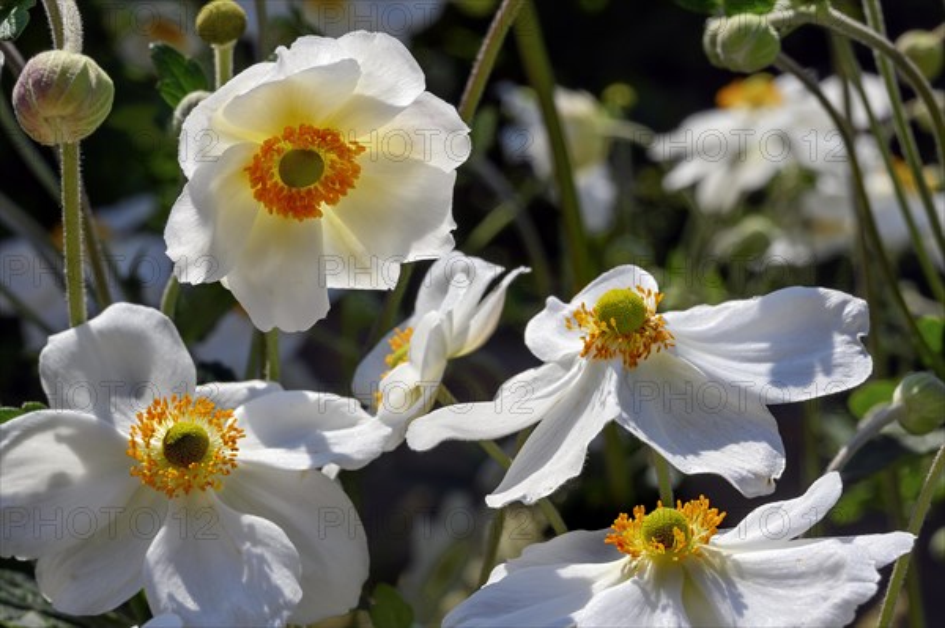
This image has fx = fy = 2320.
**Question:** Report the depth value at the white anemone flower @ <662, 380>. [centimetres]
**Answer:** 42.8

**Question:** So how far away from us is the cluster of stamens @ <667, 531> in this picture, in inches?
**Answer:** 15.8

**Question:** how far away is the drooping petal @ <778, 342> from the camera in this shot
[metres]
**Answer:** 0.426

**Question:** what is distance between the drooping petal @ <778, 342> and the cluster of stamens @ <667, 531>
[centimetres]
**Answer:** 4.6

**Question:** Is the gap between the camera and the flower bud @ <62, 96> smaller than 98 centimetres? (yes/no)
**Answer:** Yes.

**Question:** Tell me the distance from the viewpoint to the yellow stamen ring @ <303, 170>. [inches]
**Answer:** 17.2

